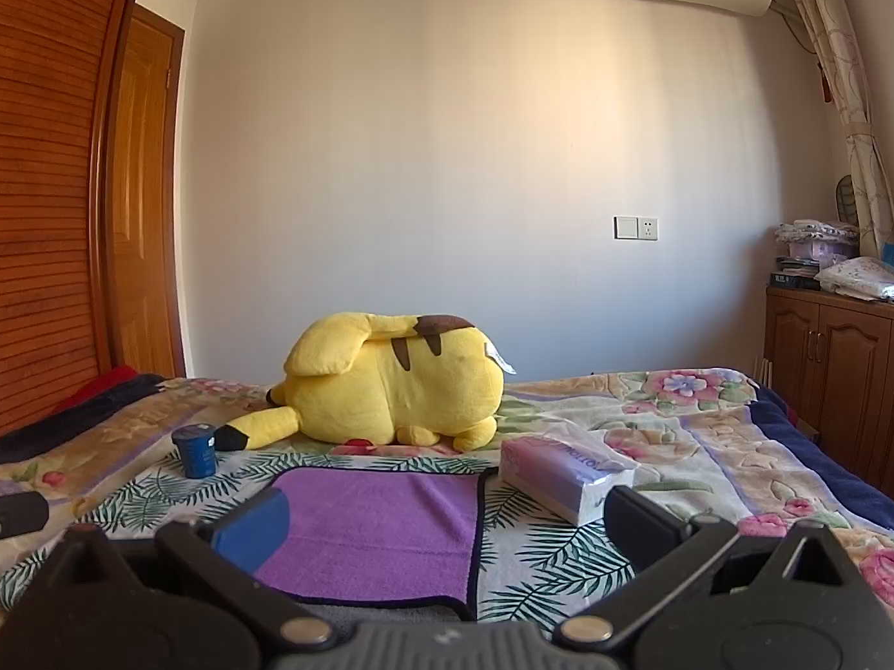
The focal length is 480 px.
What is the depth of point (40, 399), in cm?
70.5
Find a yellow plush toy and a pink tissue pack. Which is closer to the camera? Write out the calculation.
Yellow plush toy: at (362, 376), depth ≈ 77.7 cm
Pink tissue pack: at (566, 469), depth ≈ 50.2 cm
Comparison: 50.2 < 77.7
Closer: pink tissue pack
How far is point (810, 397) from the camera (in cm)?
128.9
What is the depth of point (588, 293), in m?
1.699
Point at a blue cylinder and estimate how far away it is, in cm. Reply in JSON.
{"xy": [194, 440], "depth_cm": 59.2}
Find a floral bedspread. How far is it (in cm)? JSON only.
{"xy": [695, 443], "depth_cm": 72.5}
